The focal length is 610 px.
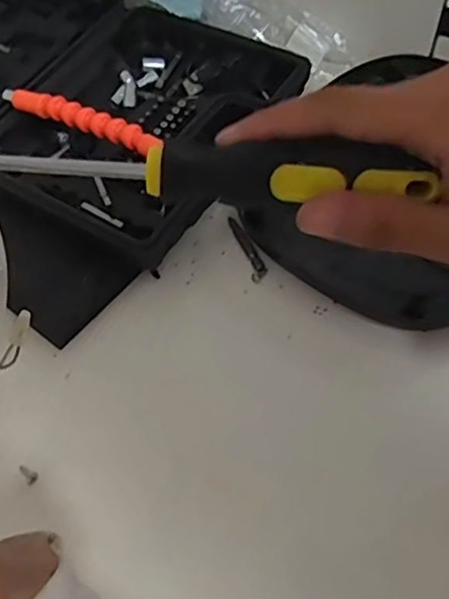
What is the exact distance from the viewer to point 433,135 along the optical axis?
19.3 cm

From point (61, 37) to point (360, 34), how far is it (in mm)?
245

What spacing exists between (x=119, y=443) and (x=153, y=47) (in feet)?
1.07

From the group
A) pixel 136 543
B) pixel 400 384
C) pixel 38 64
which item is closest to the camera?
pixel 136 543

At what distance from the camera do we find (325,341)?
0.36m

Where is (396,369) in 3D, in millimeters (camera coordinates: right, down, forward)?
(97, 40, 357)

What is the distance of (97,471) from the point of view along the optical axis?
32.9 cm

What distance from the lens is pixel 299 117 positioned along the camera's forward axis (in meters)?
0.21

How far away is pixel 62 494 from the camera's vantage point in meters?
0.32

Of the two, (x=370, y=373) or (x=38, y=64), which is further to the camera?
(x=38, y=64)

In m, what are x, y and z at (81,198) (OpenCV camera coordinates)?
(-0.094, -0.066, 0.395)

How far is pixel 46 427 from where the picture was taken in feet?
1.12

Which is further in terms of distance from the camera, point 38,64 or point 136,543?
point 38,64

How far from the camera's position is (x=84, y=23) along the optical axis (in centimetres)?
51.2

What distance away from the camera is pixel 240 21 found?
0.47 metres

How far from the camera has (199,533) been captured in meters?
0.31

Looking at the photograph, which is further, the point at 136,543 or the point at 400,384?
the point at 400,384

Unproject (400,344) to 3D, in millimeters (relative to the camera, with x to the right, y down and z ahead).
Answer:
(102, 27, 365)

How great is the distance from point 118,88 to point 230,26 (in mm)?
98

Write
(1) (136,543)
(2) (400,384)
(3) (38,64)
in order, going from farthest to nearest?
(3) (38,64) > (2) (400,384) > (1) (136,543)

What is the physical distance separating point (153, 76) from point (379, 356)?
278 mm

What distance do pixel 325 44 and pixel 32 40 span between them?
0.24m

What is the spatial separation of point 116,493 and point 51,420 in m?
0.06
